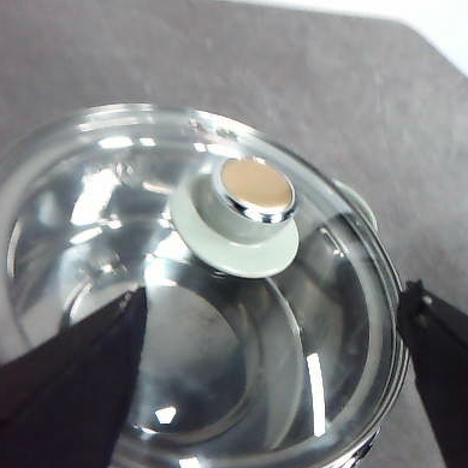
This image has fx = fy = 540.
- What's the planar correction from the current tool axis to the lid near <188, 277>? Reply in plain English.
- The gripper should go 2.7 inches left and 5.5 inches down.
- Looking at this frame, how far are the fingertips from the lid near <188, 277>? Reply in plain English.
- approx 12.0 inches
